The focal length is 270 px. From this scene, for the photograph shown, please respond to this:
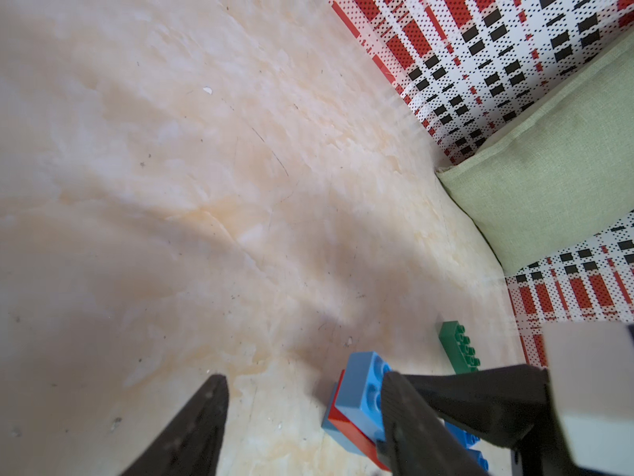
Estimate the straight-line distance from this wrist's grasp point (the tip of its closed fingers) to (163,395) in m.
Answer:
0.081

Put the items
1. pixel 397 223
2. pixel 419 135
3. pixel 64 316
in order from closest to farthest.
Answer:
1. pixel 64 316
2. pixel 397 223
3. pixel 419 135

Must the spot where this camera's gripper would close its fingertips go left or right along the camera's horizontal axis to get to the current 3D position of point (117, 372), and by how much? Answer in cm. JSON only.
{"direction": "left", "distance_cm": 8.6}

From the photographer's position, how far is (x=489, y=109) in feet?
1.964

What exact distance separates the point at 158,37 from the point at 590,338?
0.269m

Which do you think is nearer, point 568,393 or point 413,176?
point 568,393

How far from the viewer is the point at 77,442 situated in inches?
4.05

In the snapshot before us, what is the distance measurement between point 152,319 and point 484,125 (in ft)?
2.421

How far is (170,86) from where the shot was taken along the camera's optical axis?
0.176 m

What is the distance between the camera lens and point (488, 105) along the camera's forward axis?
0.592m

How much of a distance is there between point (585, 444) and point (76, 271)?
193mm

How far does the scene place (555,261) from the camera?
720 mm

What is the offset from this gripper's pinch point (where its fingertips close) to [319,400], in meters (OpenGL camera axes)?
(0.006, -0.060, -0.099)

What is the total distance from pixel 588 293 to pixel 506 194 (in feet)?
1.208

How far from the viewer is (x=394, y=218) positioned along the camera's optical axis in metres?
0.361

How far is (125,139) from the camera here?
0.147 meters

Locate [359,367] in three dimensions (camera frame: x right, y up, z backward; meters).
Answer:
(0.023, -0.066, -0.148)

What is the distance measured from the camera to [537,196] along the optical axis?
52.2 cm

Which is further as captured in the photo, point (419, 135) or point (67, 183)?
point (419, 135)

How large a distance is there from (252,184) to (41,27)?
0.445ft

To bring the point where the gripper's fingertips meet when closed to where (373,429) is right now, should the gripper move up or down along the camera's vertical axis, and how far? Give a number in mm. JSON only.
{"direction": "down", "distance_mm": 47}

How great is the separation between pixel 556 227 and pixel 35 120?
779mm

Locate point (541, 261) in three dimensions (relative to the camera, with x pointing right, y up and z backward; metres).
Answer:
(0.590, -0.059, -0.738)

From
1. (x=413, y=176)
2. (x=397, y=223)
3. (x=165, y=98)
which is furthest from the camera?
(x=413, y=176)

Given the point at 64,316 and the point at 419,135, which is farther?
the point at 419,135

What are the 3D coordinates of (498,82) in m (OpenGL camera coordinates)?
(0.358, 0.289, -0.547)

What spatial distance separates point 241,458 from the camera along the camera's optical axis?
0.146m
